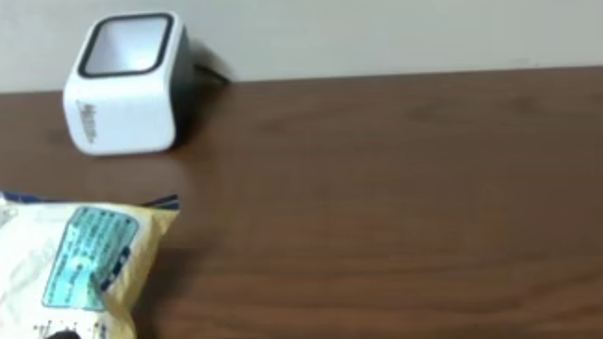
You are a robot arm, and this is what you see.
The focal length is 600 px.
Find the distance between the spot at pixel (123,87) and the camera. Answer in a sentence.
The depth of the spot at pixel (123,87) is 50.0 cm.
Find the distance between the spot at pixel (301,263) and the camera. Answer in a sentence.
The depth of the spot at pixel (301,263) is 37.5 cm.
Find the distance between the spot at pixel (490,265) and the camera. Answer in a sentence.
The depth of the spot at pixel (490,265) is 34.5 cm.
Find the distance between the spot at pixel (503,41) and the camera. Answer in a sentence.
The depth of the spot at pixel (503,41) is 56.8 cm.
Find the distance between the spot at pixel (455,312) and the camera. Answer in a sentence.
The depth of the spot at pixel (455,312) is 32.0 cm.
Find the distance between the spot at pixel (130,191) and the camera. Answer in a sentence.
The depth of the spot at pixel (130,191) is 47.9 cm.
